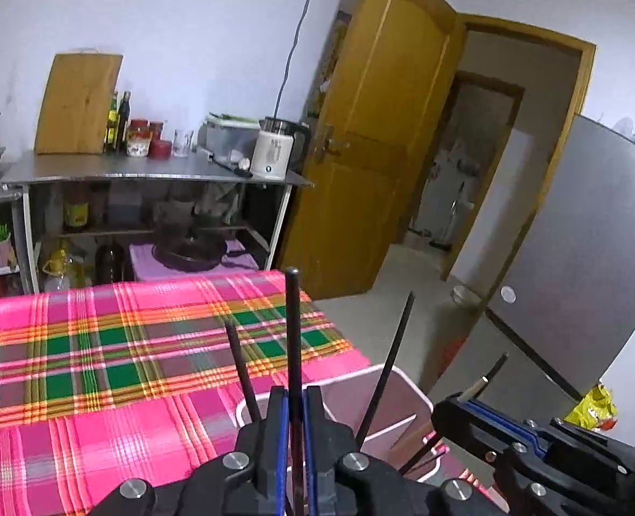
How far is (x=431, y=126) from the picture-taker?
1802mm

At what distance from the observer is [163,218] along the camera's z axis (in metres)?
1.386

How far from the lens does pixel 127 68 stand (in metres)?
1.078

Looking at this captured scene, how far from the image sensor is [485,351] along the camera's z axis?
104.3cm

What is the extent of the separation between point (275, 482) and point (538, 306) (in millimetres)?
1118

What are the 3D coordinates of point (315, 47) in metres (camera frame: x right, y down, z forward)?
(0.010, -1.147, 1.534)

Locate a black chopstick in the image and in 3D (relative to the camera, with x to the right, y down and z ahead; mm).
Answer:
(292, 332), at (-8, 24, 104)

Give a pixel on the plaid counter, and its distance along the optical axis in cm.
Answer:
(32,392), 24.2 cm

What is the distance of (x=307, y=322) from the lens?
1.749 feet

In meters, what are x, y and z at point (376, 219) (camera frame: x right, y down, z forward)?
(0.346, -0.232, 1.936)

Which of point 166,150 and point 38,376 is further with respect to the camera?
point 166,150

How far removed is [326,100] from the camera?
1.341 metres

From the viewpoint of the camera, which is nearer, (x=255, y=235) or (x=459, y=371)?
(x=459, y=371)

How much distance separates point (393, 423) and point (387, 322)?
71.30 inches

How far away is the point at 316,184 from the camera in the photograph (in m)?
1.535

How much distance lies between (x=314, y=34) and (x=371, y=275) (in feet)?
5.073

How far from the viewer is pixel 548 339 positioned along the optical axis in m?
0.862

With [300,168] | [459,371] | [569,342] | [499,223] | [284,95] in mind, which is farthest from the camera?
[499,223]

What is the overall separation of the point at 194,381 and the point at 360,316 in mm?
1696
